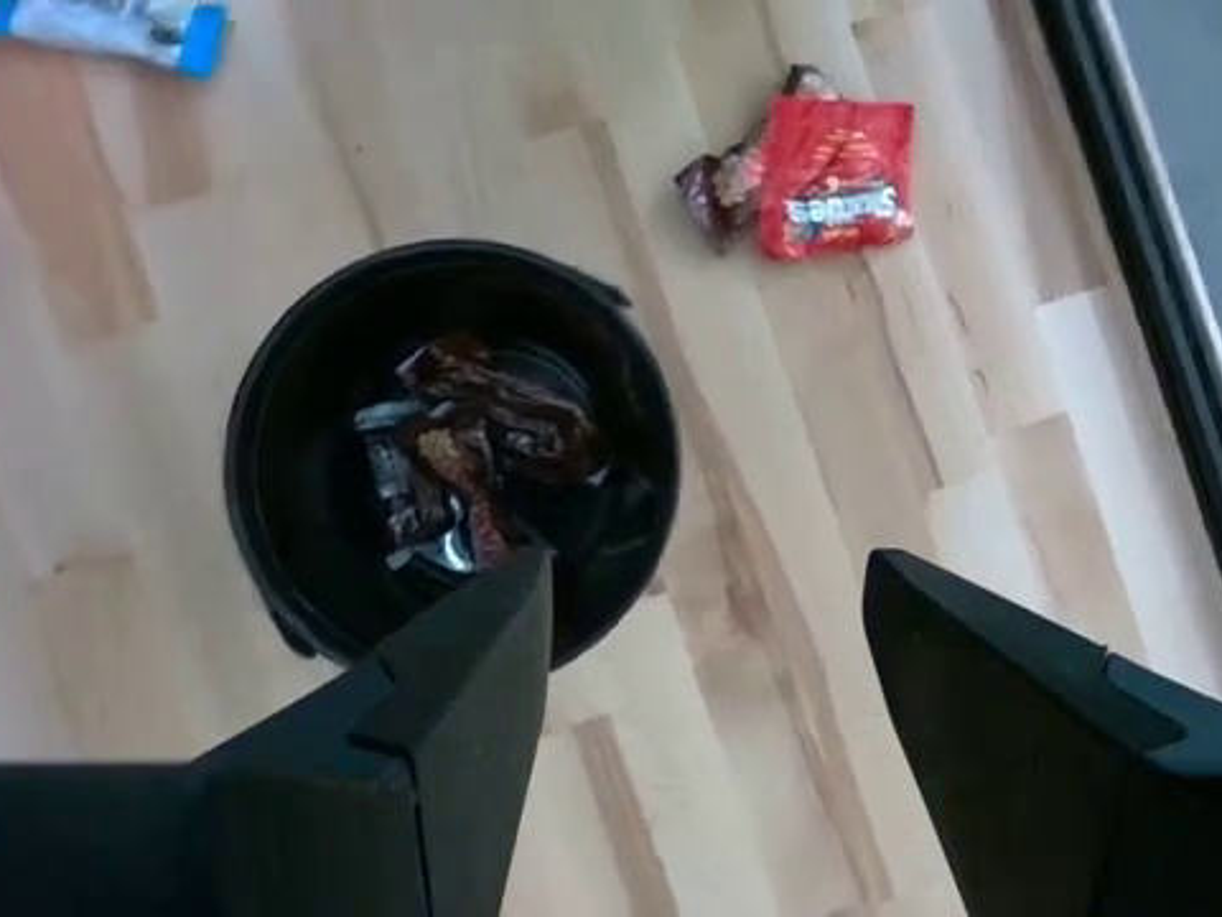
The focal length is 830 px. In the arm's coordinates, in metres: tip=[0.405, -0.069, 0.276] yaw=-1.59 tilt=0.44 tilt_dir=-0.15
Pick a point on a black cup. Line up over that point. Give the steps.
Black cup: at (306, 411)
Spot straight below the gripper: (659, 549)
Gap right in the picture: about -0.129 m
Gap up in the picture: about 0.050 m
Picture right, in the arm's axes = (cos(yaw), sin(yaw)) = (cos(-1.59), sin(-1.59)) = (-0.019, -1.000)
Picture up, in the arm's axes = (-sin(yaw), cos(yaw)) = (1.000, -0.019)
Move = gap right * picture right + gap up * picture up = -0.129 * (-0.019, -1.000) + 0.050 * (1.000, -0.019) = (0.052, 0.128) m
New position = tip + move = (0.405, -0.069) + (0.052, 0.128) = (0.457, 0.059) m
Length of the move = sqrt(0.052^2 + 0.128^2) = 0.138 m
Lined up before moving (within 0.02 m)? 0.138 >= 0.02, so no
